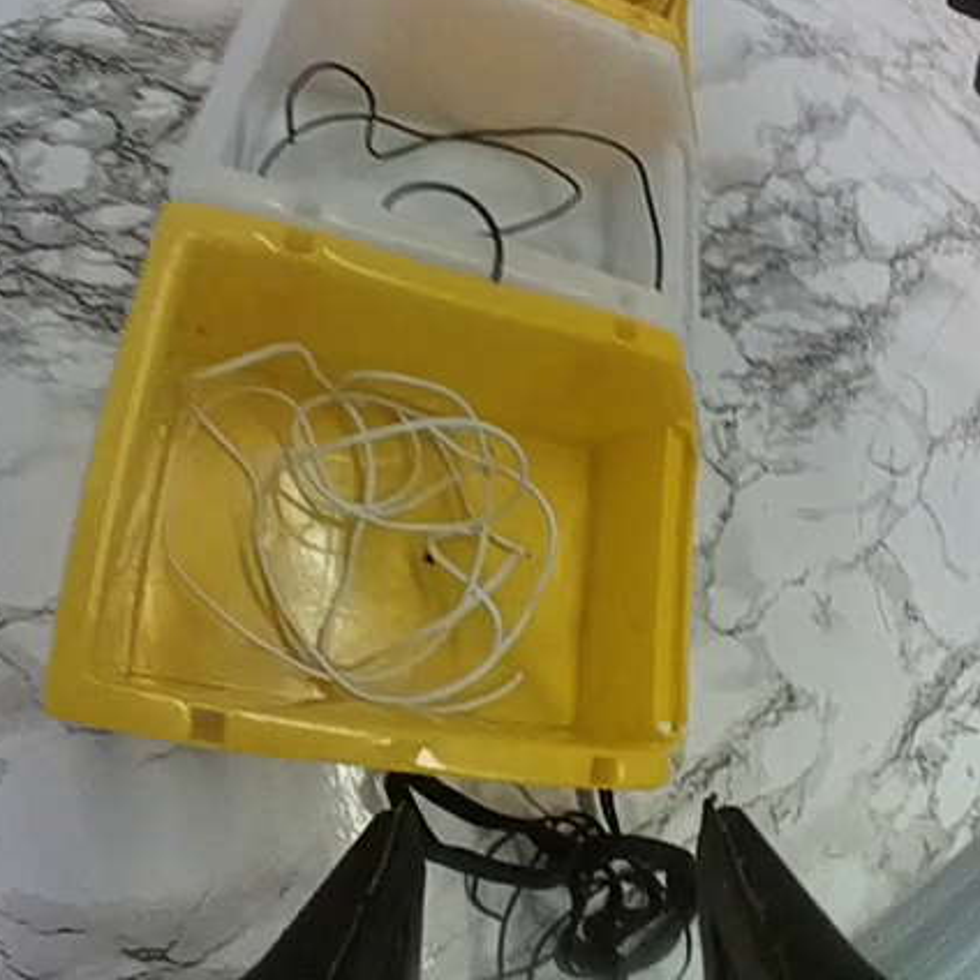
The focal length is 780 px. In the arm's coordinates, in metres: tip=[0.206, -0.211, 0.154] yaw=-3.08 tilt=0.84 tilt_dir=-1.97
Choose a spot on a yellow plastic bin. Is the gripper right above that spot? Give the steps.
Yellow plastic bin: pixel (588, 384)
Where the gripper would land: (417, 782)
Offset right in the picture ~ 0.057 m
Offset up in the picture ~ 0.106 m
Picture right, in the arm's axes = (cos(yaw), sin(yaw)) = (cos(-3.08), sin(-3.08)) = (-0.998, -0.062)
Picture up, in the arm's axes = (-sin(yaw), cos(yaw)) = (0.062, -0.998)
Move = offset right * picture right + offset up * picture up = 0.057 * (-0.998, -0.062) + 0.106 * (0.062, -0.998) = (-0.050, -0.109) m
Target = tip + move = (0.206, -0.211) + (-0.050, -0.109) = (0.156, -0.320) m
Length of the move = sqrt((-0.050)**2 + (-0.109)**2) = 0.120 m
Lined up (within 0.02 m)? 0.120 >= 0.02, so no
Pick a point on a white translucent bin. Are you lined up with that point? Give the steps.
White translucent bin: pixel (458, 45)
Where the gripper would land: (417, 782)
Offset right in the picture ~ 0.012 m
Offset up in the picture ~ 0.232 m
Picture right, in the arm's axes = (cos(yaw), sin(yaw)) = (cos(-3.08), sin(-3.08)) = (-0.998, -0.062)
Picture up, in the arm's axes = (-sin(yaw), cos(yaw)) = (0.062, -0.998)
Move = offset right * picture right + offset up * picture up = 0.012 * (-0.998, -0.062) + 0.232 * (0.062, -0.998) = (0.002, -0.232) m
Target = tip + move = (0.206, -0.211) + (0.002, -0.232) = (0.208, -0.443) m
Length of the move = sqrt(0.002**2 + (-0.232)**2) = 0.232 m
Lined up (within 0.02 m)? 0.232 >= 0.02, so no
